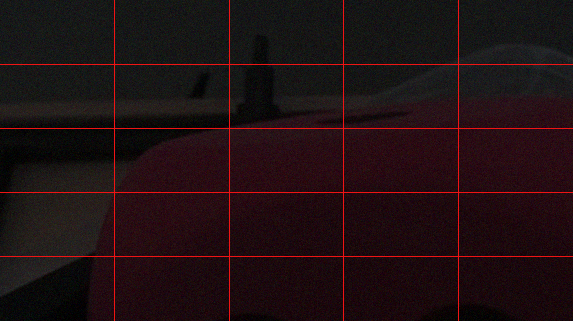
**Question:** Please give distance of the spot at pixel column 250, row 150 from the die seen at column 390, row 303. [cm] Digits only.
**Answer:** 2.5

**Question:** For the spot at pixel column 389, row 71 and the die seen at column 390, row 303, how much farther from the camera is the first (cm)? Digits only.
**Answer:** 146.5

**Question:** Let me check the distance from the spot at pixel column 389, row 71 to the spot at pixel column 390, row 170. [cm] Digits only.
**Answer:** 150.3

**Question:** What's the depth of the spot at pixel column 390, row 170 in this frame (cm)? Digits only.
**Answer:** 6.9

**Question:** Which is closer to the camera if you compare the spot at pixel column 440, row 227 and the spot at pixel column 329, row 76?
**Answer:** spot at pixel column 440, row 227

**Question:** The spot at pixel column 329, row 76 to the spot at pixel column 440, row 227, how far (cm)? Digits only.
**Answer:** 147.4

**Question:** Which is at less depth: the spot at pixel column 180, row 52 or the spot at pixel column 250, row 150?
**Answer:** spot at pixel column 250, row 150

